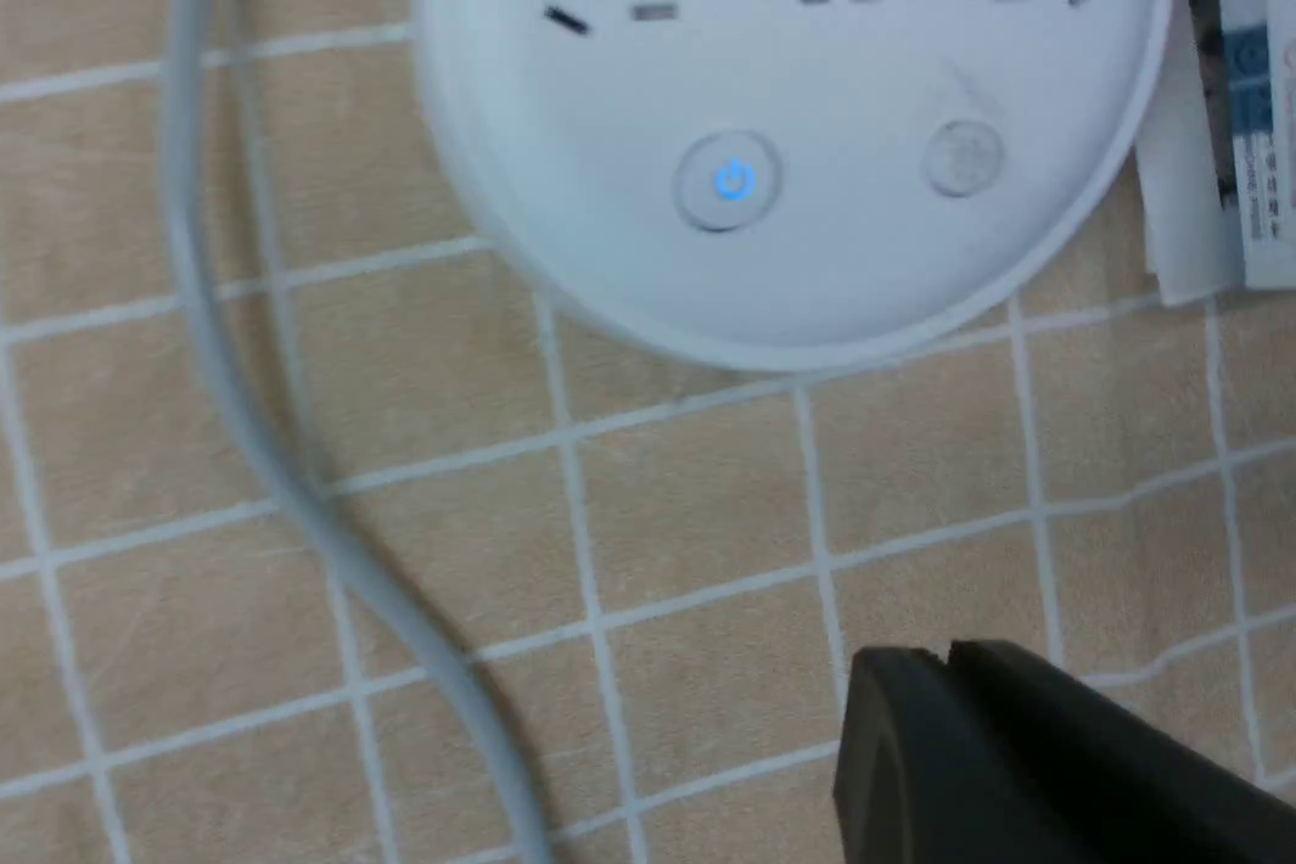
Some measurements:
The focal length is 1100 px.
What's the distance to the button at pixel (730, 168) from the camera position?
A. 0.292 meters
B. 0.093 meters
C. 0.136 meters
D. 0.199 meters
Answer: D.
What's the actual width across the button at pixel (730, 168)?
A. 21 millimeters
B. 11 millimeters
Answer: A.
